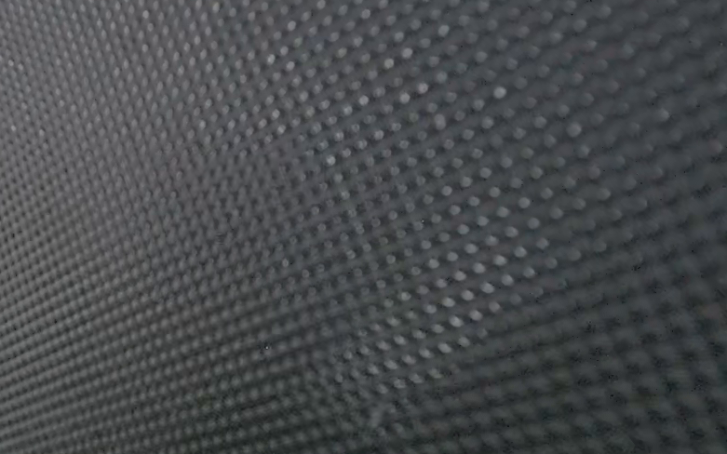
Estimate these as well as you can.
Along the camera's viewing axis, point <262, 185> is 3.3 in out.
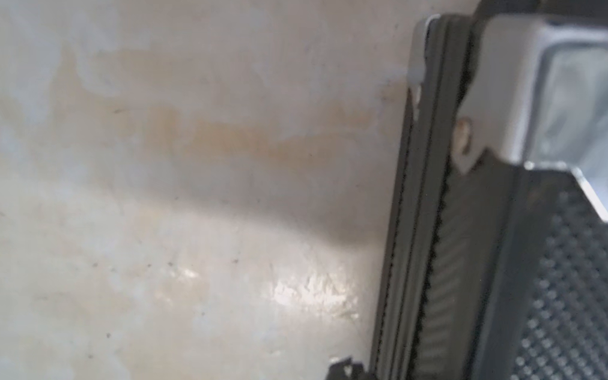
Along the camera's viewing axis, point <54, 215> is 4.7 in out.
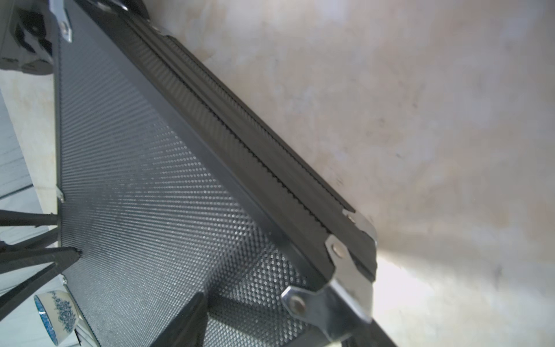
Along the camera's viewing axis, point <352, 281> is 2.5 in out.
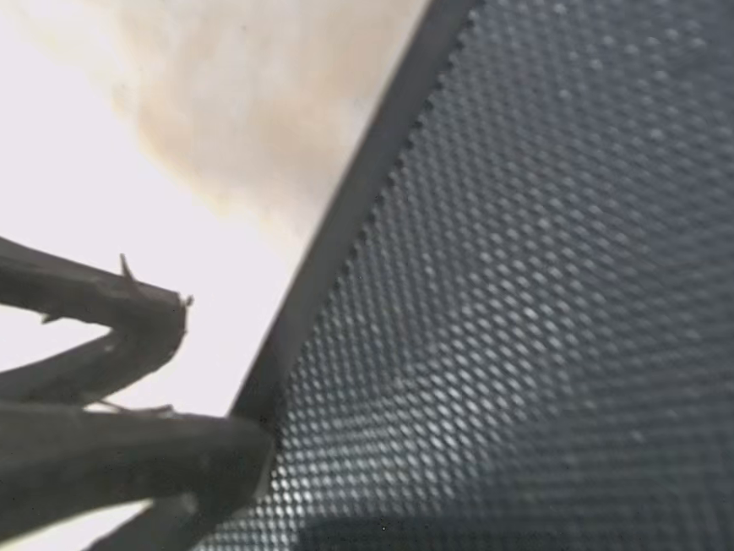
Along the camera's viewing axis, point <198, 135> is 7.1 in out.
